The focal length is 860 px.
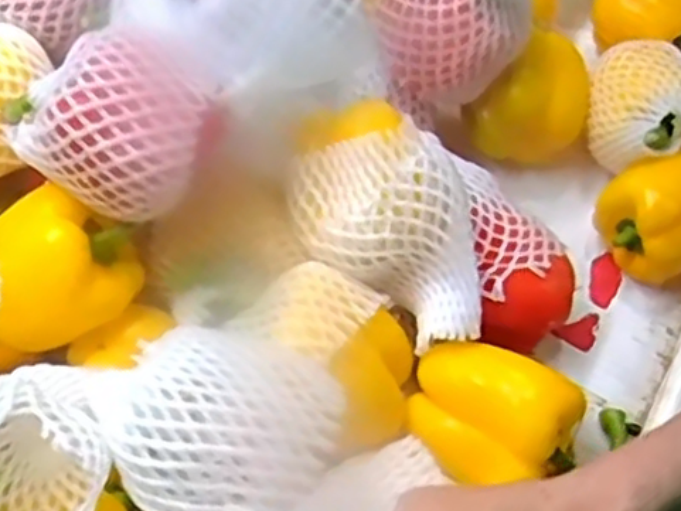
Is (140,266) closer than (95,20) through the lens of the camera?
Yes

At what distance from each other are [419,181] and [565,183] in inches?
7.69

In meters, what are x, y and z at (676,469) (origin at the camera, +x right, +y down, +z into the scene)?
(0.132, 0.083, 0.336)

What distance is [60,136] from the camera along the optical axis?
0.44m

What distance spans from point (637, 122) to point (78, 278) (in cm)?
36.6

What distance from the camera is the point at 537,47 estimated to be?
58.1 cm

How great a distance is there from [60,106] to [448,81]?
0.25 metres

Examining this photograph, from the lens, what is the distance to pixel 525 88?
580 mm

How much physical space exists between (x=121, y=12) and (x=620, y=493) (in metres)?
0.40

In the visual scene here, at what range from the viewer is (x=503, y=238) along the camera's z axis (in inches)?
20.45

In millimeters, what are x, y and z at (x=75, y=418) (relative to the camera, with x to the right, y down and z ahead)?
(-123, 75, 407)

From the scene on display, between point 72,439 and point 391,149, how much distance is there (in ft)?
0.74

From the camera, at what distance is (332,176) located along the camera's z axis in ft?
1.63

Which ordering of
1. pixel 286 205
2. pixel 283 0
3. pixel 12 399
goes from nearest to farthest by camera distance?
pixel 12 399, pixel 283 0, pixel 286 205

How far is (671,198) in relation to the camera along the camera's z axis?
1.805 ft

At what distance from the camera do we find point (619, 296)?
23.16 inches

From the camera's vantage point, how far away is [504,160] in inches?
24.77

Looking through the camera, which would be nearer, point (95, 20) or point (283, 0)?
point (283, 0)

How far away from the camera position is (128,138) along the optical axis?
16.91 inches

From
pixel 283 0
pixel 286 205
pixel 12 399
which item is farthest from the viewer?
pixel 286 205

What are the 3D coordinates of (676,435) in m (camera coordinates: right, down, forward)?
(0.137, 0.073, 0.351)

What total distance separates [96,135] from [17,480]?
181mm
